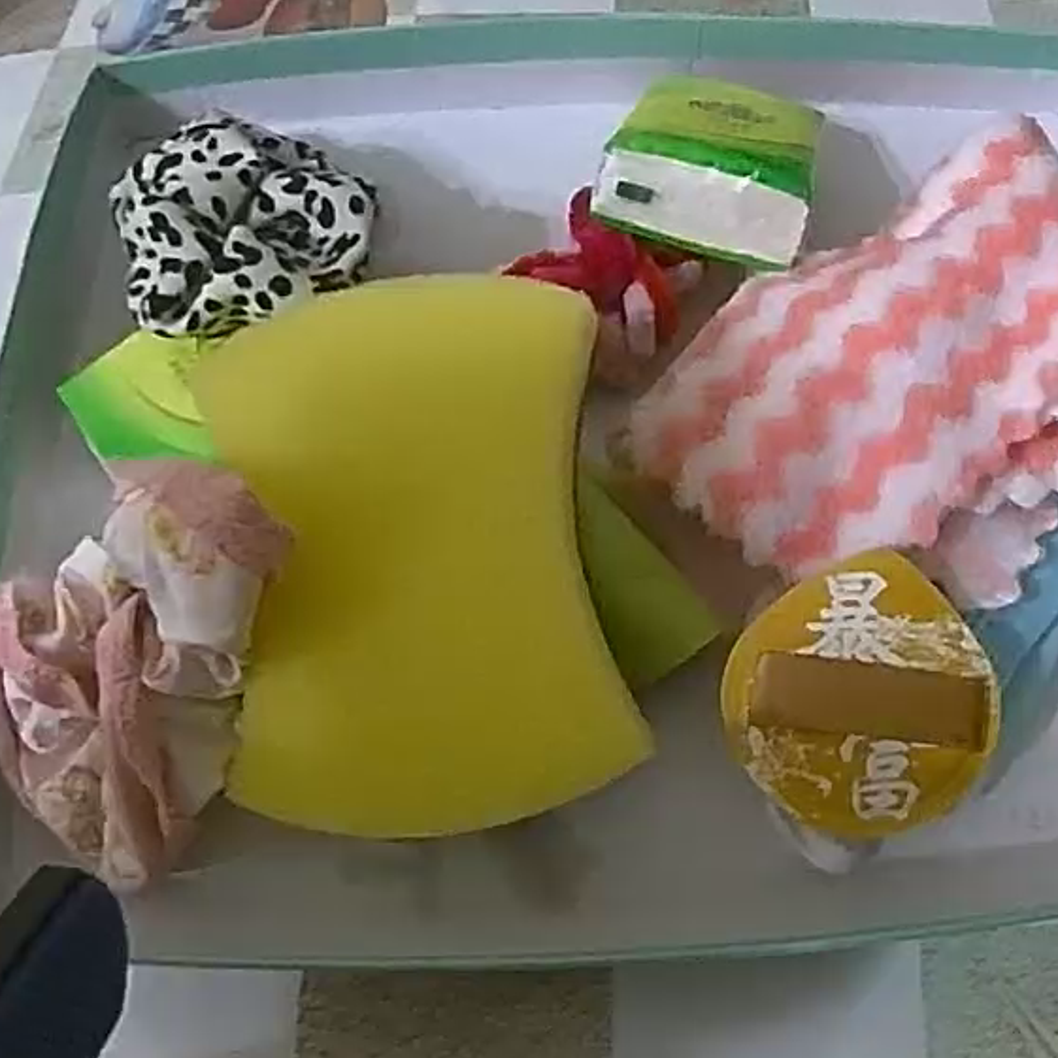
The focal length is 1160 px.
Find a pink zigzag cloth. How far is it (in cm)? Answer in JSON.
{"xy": [915, 378], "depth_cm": 21.4}
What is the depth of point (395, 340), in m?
0.201
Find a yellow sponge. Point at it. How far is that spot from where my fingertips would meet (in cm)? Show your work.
Where the fingertips would meet: at (604, 856), depth ~ 12.9 cm
Yellow sponge: at (434, 685), depth ~ 19.3 cm
Ahead = object depth - fingertip depth = 19.3 - 12.9 = 6.4 cm
Right of the fingertips ~ -2.8 cm
Down from the fingertips ~ -1.2 cm
Straight-line distance = sqrt(ahead**2 + right**2 + down**2) = sqrt(6.4**2 + (-2.8)**2 + (-1.2)**2) = 7.1 cm
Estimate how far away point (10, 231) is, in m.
0.296
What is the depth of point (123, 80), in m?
0.285
